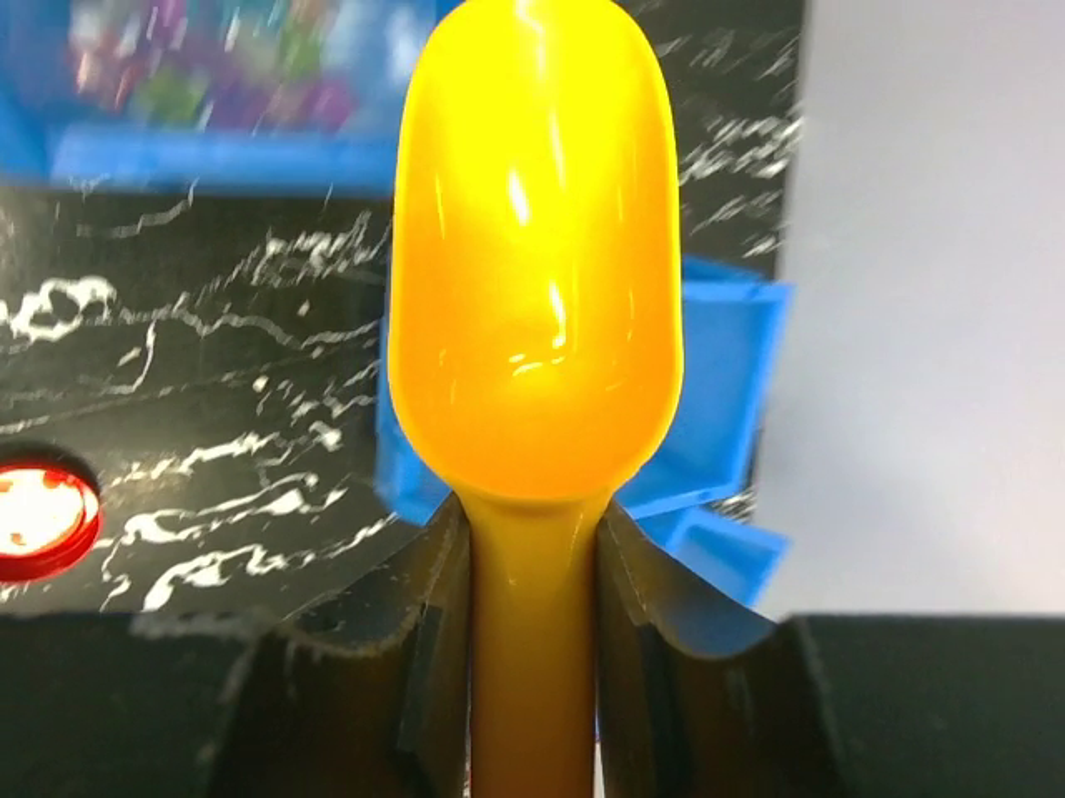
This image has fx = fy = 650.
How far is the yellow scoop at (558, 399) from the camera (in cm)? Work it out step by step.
Physical size: about 5.2 cm
Endpoints: (393, 399), (676, 399)
Size in the image = 676 - 393 = 283 px
Distance = focal length * physical size / size in the image = 650 * 5.2 / 283 = 11.9 cm
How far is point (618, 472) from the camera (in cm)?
11.6
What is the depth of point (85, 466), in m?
0.331
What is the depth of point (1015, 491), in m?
0.468
